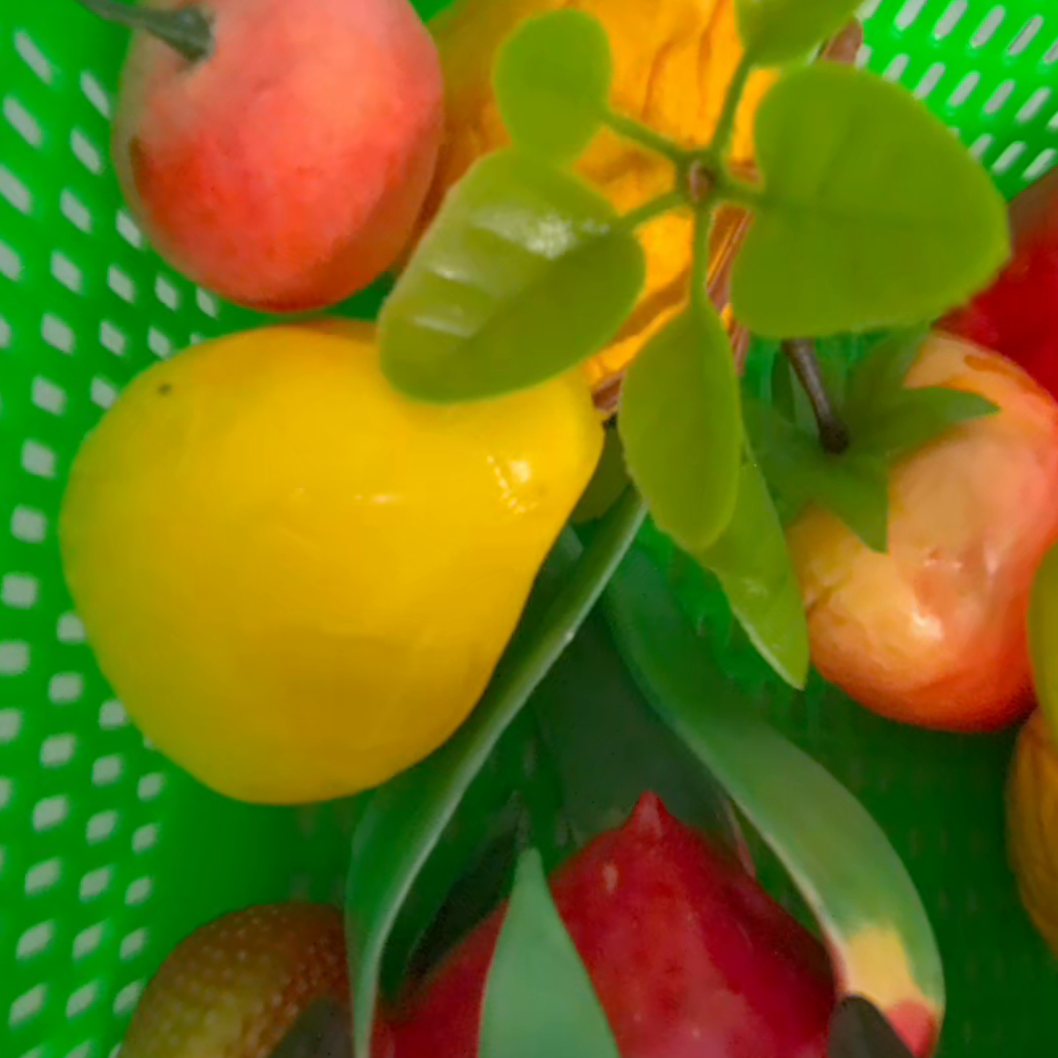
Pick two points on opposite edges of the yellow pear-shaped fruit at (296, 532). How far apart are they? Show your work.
Physical size: about 5.2 cm
Edge pixels: (94, 431), (508, 638)
Size in pixels = sqrt((508 - 94)^2 + (638 - 431)^2) = 463 px
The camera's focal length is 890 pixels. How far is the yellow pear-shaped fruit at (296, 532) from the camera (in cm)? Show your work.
Distance = focal length * physical size / size in pixels = 890 * 5.2 / 463 = 10.0 cm
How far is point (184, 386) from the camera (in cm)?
10.0
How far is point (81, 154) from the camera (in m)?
0.107
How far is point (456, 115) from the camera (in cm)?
12.1
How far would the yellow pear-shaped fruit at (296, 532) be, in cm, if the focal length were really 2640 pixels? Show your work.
Distance = focal length * physical size / size in pixels = 2640 * 5.2 / 463 = 29.7 cm
